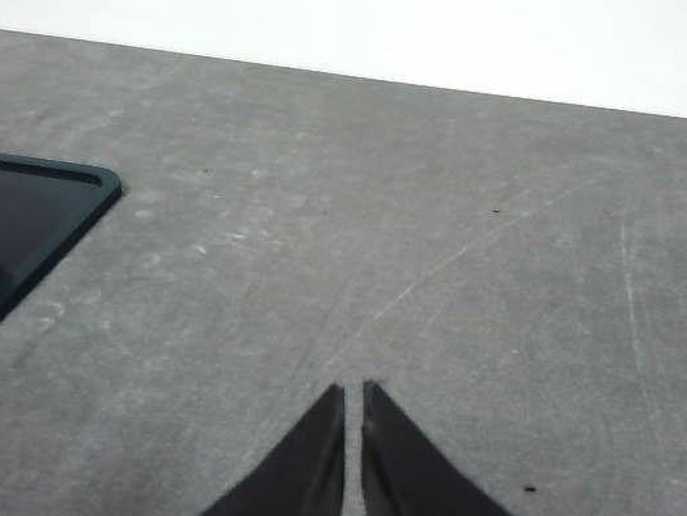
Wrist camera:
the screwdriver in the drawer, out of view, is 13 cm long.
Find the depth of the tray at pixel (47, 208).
Maybe 389 millimeters.
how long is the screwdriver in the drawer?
it's 13 cm long.
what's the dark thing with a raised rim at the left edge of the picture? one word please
tray
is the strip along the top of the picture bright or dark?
it's very bright, pretty much washed out to white.
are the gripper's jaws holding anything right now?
no, there's nothing between them.
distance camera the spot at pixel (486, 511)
Approximately 76 millimeters.
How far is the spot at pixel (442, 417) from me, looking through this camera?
Close to 277 millimeters.
